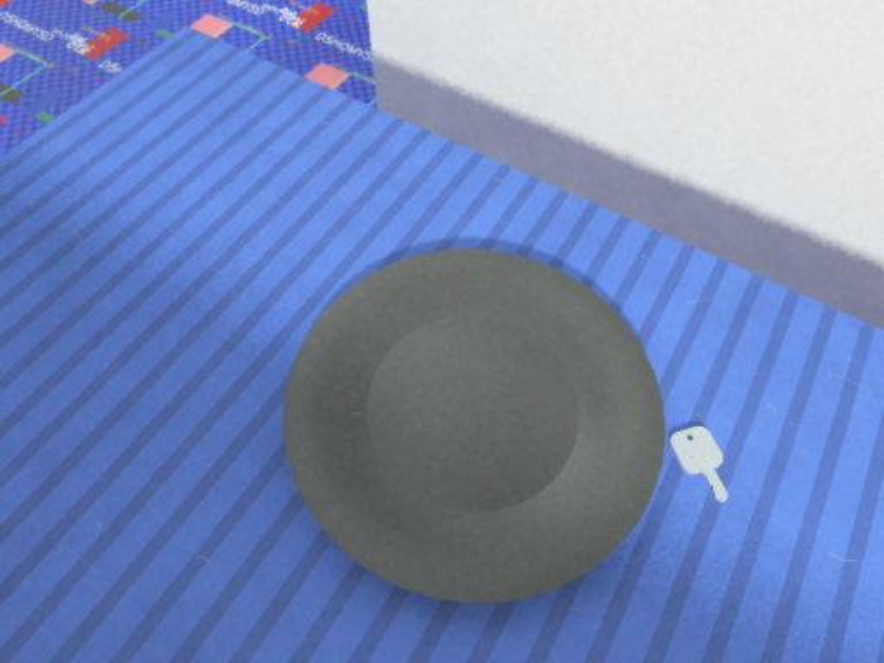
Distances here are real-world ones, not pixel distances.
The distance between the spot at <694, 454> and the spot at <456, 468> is 0.148 m.
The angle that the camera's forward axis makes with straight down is 31 deg.
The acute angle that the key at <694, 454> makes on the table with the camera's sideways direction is 73 deg.
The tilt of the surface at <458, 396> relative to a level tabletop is 0 deg.
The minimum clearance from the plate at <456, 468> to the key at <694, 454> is 0.013 m.
